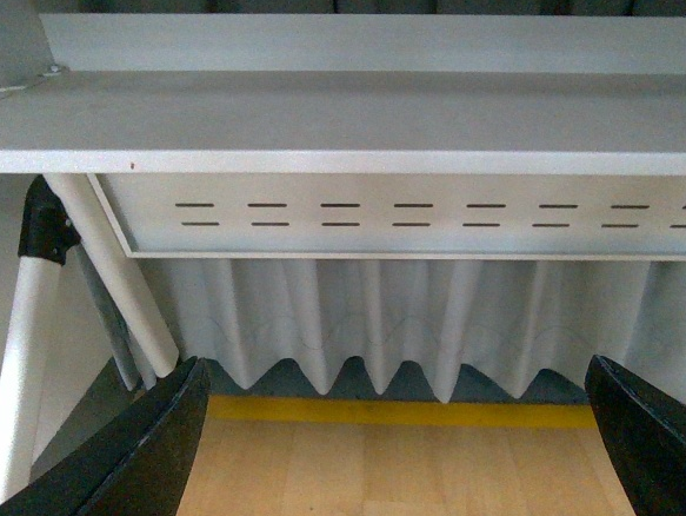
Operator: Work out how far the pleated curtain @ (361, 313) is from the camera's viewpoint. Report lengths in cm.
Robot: about 71.7 centimeters
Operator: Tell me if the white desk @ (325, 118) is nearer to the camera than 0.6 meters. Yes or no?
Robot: yes
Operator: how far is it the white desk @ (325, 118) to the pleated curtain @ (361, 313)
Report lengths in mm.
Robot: about 373 millimeters
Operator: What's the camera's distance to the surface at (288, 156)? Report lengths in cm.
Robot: about 35.5 centimeters
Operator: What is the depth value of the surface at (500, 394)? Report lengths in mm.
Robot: about 820 millimeters
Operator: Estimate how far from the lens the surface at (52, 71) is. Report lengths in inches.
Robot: about 20.3 inches
